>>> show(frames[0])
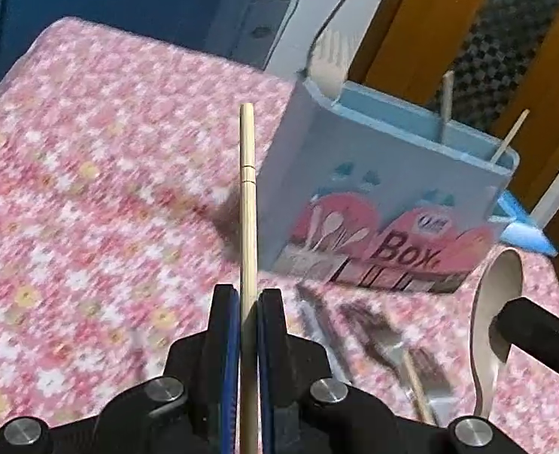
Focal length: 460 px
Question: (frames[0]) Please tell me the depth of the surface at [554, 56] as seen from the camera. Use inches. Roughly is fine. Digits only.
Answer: 50

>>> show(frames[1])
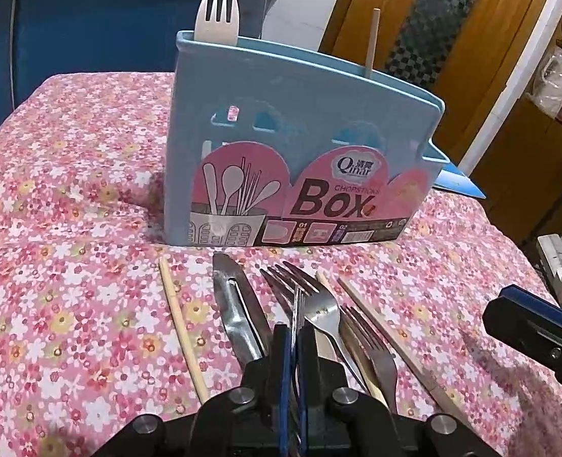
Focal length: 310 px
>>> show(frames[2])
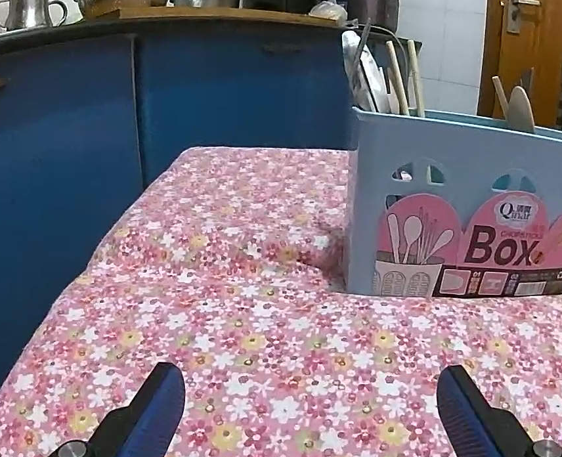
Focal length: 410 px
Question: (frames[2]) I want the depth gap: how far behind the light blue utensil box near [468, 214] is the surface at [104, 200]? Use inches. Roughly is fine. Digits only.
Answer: 13

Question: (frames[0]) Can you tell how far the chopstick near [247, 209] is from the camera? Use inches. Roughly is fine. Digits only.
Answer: 5

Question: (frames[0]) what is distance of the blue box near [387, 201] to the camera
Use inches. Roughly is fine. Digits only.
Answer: 10

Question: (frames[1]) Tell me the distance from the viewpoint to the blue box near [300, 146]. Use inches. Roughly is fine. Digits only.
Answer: 6

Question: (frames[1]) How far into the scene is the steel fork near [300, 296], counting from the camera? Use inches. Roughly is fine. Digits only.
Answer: 6

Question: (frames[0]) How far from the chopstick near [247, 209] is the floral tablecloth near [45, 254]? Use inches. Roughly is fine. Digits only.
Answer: 6

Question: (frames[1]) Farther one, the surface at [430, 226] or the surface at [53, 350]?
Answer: surface at [430, 226]

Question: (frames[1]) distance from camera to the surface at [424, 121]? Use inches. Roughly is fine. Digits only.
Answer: 6

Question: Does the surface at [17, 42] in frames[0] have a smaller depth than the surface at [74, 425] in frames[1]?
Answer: No.

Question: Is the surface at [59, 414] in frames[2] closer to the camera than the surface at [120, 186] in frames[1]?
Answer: Yes.

